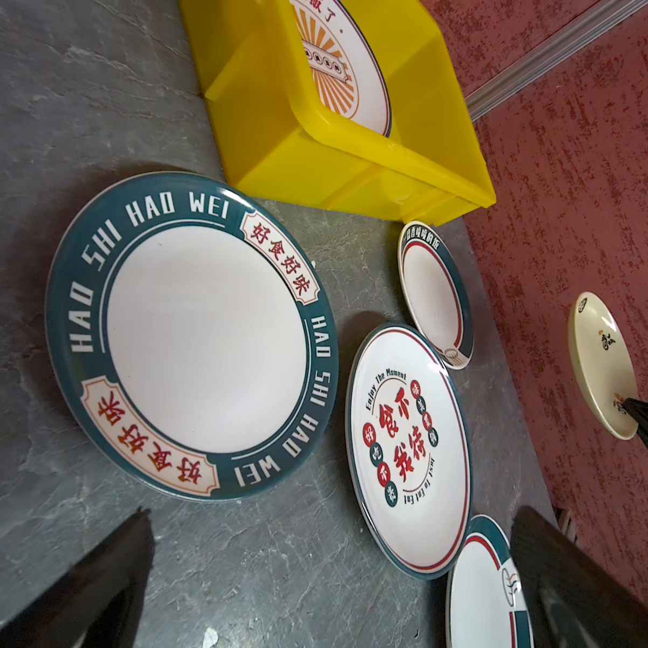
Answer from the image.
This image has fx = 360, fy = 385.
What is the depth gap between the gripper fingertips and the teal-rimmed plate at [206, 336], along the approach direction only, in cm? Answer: 13.0cm
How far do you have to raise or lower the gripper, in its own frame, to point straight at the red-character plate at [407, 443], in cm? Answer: 16.5cm down
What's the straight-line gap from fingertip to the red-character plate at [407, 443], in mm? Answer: 267mm
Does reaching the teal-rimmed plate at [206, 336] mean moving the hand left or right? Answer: Left
